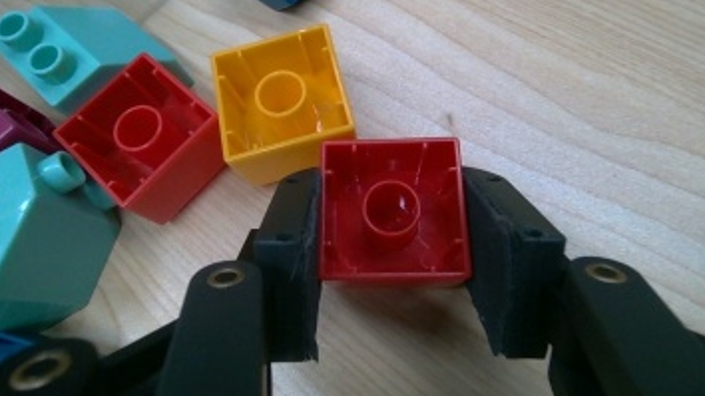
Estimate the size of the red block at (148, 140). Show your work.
Physical size ~ 3.6 cm
Edge pixels: (100, 92), (198, 190)
Size in the image = sqrt((198 - 100)**2 + (190 - 92)**2) = 139 px
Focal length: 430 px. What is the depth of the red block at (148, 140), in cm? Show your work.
Depth = focal length * physical size / size in the image = 430 * 3.6 / 139 = 11.1 cm
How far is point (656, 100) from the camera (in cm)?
12.0
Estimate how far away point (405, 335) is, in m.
0.106
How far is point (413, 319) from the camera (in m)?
0.107
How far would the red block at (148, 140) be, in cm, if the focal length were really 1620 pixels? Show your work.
Depth = focal length * physical size / size in the image = 1620 * 3.6 / 139 = 42.0 cm
